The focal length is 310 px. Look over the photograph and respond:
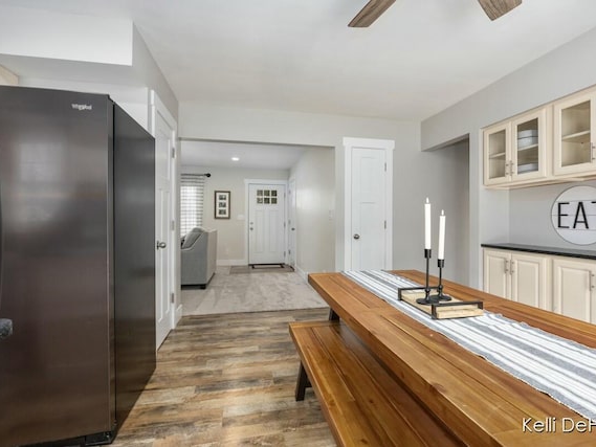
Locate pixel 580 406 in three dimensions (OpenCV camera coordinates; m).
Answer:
(0.54, 0.35, 0.57)

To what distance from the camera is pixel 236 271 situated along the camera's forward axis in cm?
651

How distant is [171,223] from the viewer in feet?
9.88

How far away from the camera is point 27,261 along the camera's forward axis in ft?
4.62

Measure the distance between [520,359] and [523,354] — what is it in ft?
0.14

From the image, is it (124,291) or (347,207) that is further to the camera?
(347,207)

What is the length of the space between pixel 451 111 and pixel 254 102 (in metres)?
2.17

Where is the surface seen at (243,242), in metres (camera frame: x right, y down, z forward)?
(-1.30, 0.45, 7.53)

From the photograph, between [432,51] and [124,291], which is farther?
[432,51]

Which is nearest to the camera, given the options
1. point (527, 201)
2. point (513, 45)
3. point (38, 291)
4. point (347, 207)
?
point (38, 291)

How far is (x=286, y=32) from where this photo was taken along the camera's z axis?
6.77ft

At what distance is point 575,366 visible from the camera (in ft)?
2.34

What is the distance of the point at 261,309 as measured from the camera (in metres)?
3.71

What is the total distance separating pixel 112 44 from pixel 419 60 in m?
2.15

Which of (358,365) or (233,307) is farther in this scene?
(233,307)

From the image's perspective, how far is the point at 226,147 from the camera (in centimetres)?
539

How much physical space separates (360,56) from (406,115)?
1.58 meters

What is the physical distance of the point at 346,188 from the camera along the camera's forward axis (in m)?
3.73

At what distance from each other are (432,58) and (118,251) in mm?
2533

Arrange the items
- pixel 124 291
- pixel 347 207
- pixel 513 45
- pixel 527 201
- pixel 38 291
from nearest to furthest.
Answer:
pixel 38 291
pixel 124 291
pixel 513 45
pixel 527 201
pixel 347 207

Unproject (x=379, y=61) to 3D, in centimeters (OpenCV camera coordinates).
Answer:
(65, -128, 241)

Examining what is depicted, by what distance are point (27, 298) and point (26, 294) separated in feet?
0.06

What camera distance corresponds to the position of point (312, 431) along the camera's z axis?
158 centimetres
